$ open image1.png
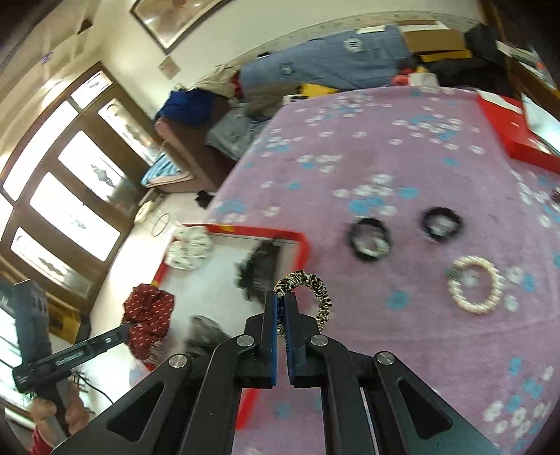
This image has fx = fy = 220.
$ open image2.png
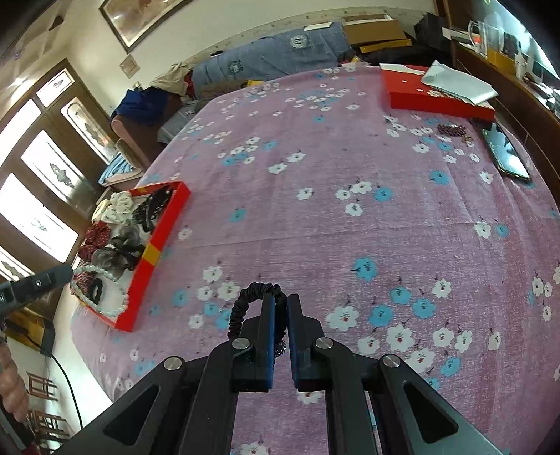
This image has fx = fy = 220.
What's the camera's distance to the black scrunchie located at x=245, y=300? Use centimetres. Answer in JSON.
{"value_cm": 14.2}
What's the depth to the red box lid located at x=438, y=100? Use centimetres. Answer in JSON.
{"value_cm": 27.5}
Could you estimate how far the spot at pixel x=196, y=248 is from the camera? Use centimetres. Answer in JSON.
{"value_cm": 28.4}
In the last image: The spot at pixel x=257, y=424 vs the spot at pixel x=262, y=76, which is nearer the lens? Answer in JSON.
{"value": "spot at pixel x=257, y=424"}
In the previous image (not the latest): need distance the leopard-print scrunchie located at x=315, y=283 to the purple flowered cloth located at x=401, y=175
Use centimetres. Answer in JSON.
{"value_cm": 24.8}
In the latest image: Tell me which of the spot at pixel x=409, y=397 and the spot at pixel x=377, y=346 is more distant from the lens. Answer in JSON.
{"value": "spot at pixel x=377, y=346"}
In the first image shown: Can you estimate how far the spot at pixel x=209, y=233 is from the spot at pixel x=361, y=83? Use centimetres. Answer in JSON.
{"value_cm": 143.5}
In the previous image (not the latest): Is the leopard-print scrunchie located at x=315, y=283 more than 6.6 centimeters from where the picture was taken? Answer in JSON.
{"value": true}
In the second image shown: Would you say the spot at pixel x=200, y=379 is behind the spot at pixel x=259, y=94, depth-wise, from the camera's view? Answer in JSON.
{"value": false}
